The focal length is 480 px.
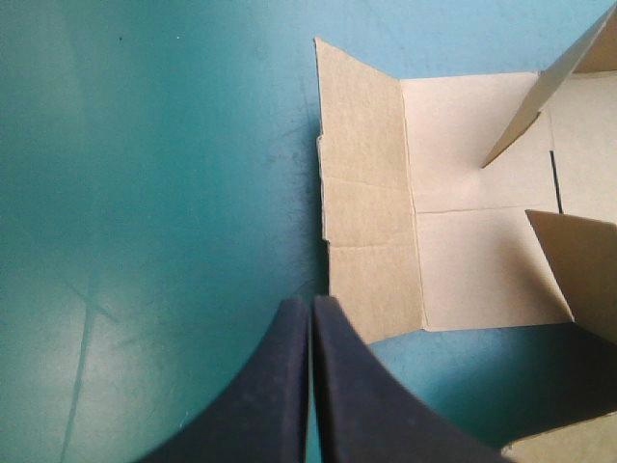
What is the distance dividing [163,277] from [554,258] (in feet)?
0.799

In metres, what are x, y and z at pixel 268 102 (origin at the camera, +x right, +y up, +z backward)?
(-0.026, 0.073, -0.333)

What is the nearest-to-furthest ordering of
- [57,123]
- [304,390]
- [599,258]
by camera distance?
[304,390] → [599,258] → [57,123]

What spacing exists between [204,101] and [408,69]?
0.473ft

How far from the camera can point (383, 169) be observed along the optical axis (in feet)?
0.953

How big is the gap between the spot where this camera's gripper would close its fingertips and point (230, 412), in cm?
5.1

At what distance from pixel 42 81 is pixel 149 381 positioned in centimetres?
21.7

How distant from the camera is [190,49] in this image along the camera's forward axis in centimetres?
33.8

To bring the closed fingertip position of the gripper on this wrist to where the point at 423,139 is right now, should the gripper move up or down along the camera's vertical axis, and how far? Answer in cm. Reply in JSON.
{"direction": "up", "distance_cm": 7.8}

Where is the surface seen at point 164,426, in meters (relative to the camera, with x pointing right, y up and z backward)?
(-0.090, -0.140, -0.307)

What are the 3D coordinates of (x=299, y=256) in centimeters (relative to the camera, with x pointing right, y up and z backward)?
(-0.4, -3.3, -32.1)

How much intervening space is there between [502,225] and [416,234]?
0.057 meters

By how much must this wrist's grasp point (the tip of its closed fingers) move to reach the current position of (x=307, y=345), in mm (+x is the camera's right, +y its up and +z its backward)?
(-1, 3, 21)

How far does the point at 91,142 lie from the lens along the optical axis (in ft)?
1.078

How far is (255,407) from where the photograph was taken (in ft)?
0.236

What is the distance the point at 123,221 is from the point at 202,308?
0.079 m

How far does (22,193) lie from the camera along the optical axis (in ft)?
1.060

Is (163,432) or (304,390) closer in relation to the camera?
(304,390)

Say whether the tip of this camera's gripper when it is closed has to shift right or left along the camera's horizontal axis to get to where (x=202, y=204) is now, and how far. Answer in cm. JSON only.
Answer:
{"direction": "left", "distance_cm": 7.1}

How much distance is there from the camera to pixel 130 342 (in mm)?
312

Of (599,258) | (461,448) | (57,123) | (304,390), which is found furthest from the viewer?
(57,123)

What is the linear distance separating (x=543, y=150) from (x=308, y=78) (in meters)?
0.167

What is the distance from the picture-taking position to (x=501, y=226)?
317mm

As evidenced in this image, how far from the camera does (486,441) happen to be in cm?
30.3

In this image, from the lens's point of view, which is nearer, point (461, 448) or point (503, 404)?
point (461, 448)

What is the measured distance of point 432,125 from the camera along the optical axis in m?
0.326

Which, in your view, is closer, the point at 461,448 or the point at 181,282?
the point at 461,448
